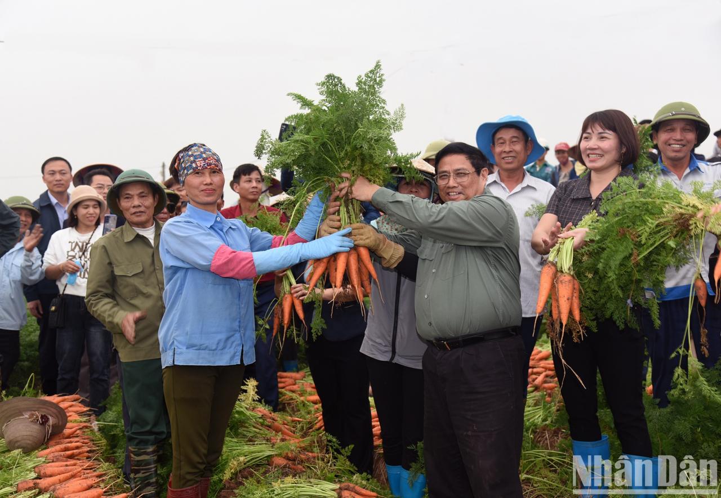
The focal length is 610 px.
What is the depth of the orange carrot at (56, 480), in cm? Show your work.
Edge pixels: (37, 485), (79, 473)
Actual size ~ 28.3 cm
Size in pixels = sqrt((79 - 37)**2 + (485 - 473)**2) = 44 px
Depth = focal length * actual size / size in pixels = 610 * 28.3 / 44 = 392.3 cm
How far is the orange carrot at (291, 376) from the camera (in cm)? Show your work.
Edge pixels: (277, 376), (305, 375)
Actual size ~ 29.1 cm
Size in pixels = sqrt((305 - 277)**2 + (376 - 375)**2) = 28 px
Depth = focal length * actual size / size in pixels = 610 * 29.1 / 28 = 634.0 cm
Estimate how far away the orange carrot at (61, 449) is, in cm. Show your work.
Edge pixels: (37, 454), (84, 444)
Actual size ~ 34.5 cm
Size in pixels = sqrt((84 - 37)**2 + (454 - 444)**2) = 48 px
Depth = focal length * actual size / size in pixels = 610 * 34.5 / 48 = 438.4 cm
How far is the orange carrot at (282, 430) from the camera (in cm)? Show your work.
Edge pixels: (271, 423), (297, 439)
Actual size ~ 25.3 cm
Size in pixels = sqrt((297 - 271)**2 + (439 - 423)**2) = 31 px
Depth = focal length * actual size / size in pixels = 610 * 25.3 / 31 = 497.8 cm
